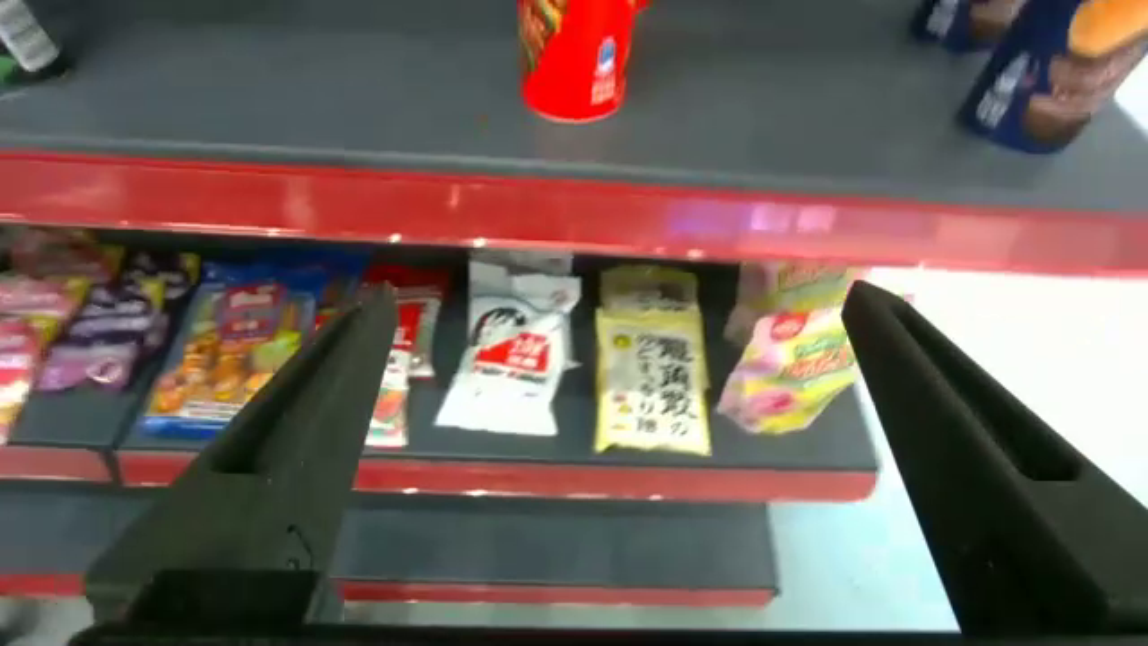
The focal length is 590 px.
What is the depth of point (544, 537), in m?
1.058
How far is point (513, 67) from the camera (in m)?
0.395
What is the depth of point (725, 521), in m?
1.092
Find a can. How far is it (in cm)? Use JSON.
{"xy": [576, 33], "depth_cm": 31.2}
